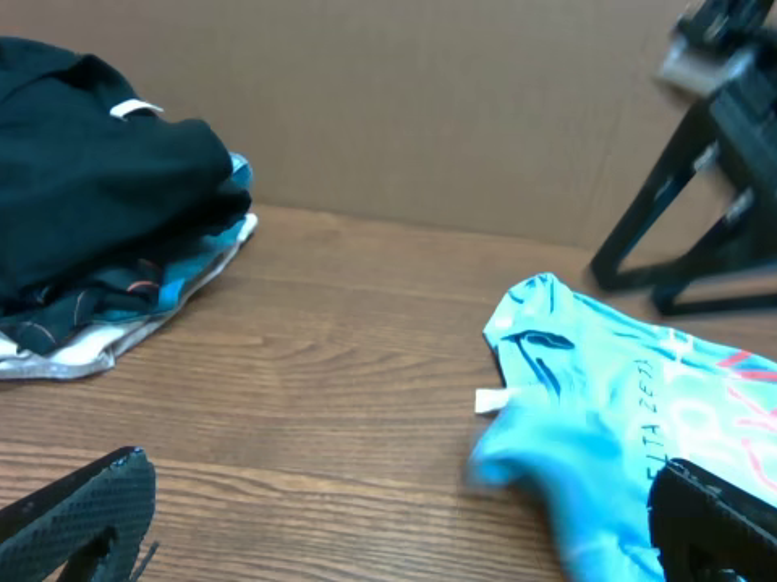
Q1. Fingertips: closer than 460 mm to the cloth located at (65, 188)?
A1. yep

